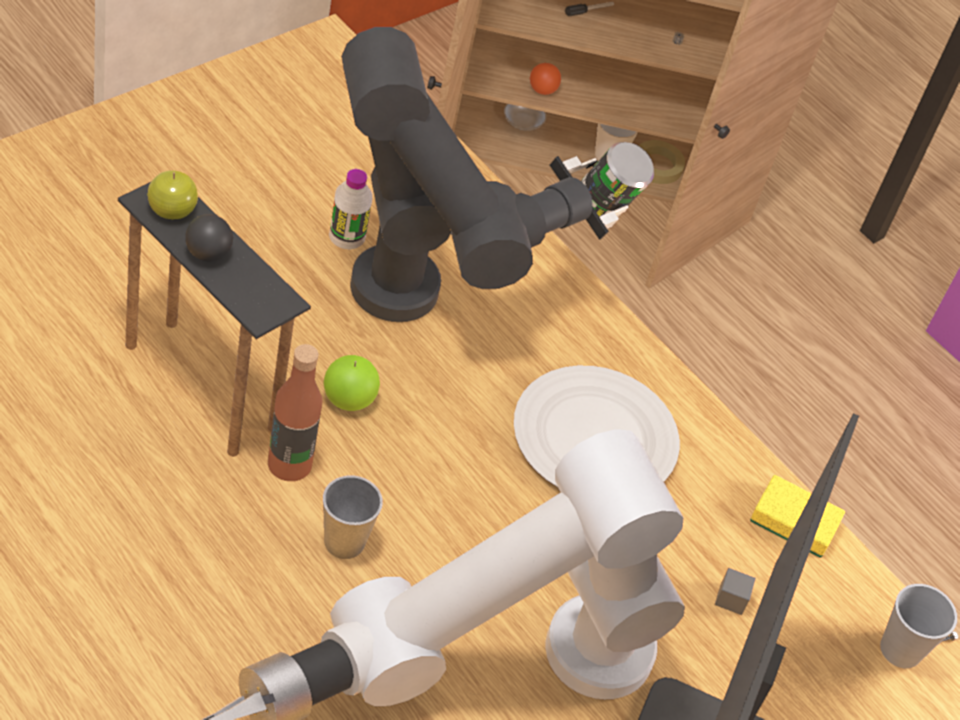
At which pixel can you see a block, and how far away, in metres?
(735, 591), 2.429 metres

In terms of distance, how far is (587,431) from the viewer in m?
2.604

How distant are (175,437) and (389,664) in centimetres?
50.1

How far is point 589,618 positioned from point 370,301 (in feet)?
2.034

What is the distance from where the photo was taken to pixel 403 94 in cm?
234.3

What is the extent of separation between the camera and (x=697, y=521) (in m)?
2.541

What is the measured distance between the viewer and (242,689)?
2166 millimetres

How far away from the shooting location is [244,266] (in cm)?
233.1

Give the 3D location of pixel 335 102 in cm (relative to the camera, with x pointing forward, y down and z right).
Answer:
(295.2, -40.8, -22.9)

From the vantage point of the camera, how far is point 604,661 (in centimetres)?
232.0

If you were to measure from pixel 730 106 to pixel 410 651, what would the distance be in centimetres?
170.5

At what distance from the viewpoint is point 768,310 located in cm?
391.9

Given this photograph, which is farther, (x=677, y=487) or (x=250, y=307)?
(x=677, y=487)

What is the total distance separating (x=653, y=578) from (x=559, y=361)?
554 mm

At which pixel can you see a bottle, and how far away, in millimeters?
[351,211], 2693 millimeters

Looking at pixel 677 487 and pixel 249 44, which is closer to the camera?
pixel 677 487

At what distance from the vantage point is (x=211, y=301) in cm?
264.6

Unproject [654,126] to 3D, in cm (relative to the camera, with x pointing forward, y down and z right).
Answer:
(394.1, -49.4, 36.9)

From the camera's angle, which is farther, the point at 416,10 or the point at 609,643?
the point at 416,10
